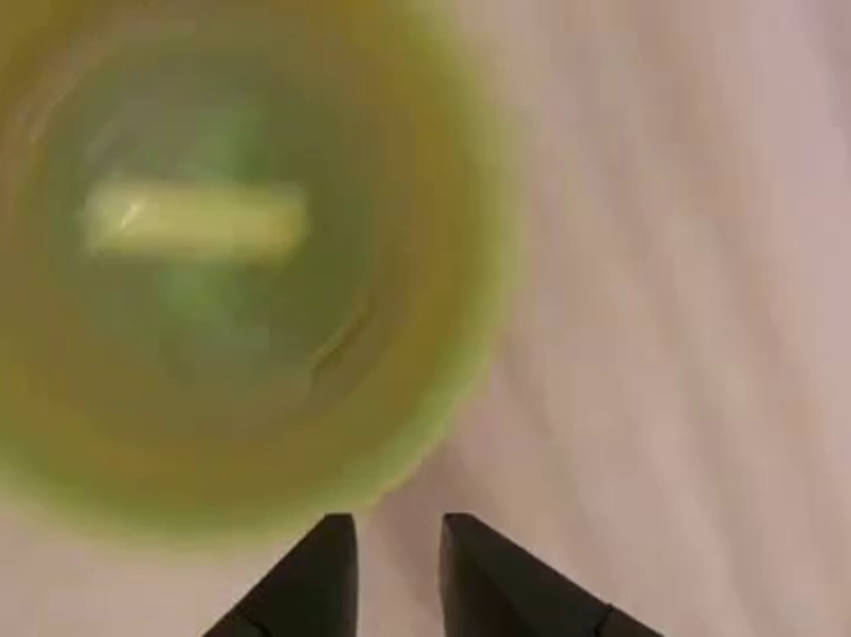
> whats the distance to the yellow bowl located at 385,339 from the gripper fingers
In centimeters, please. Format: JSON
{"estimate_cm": 9.2}
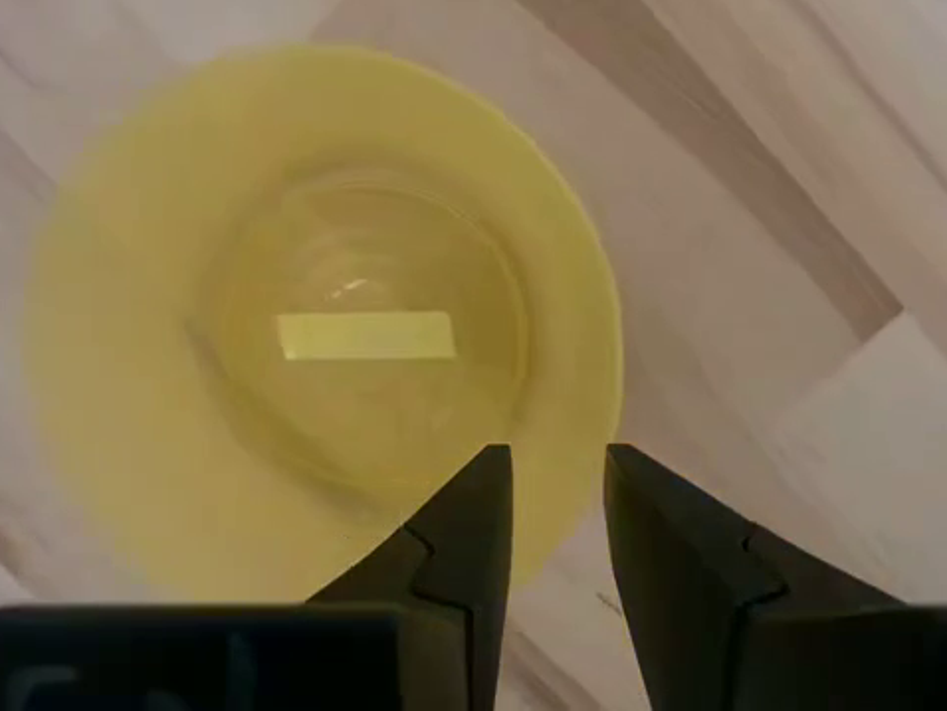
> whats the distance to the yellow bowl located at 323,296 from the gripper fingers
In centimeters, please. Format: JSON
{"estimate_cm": 9.2}
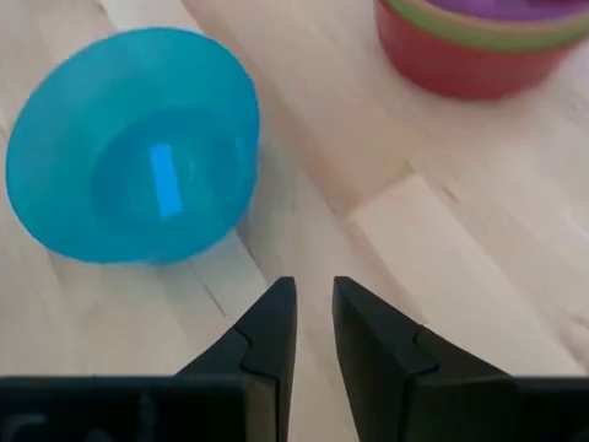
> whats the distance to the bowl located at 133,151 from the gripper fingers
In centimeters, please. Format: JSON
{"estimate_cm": 16.3}
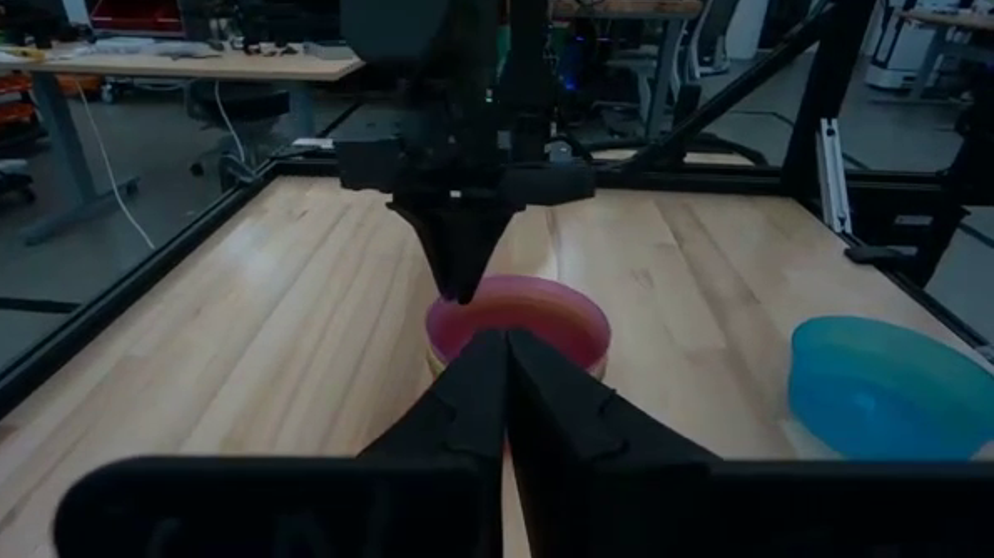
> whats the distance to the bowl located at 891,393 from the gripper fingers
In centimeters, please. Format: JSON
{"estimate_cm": 41.2}
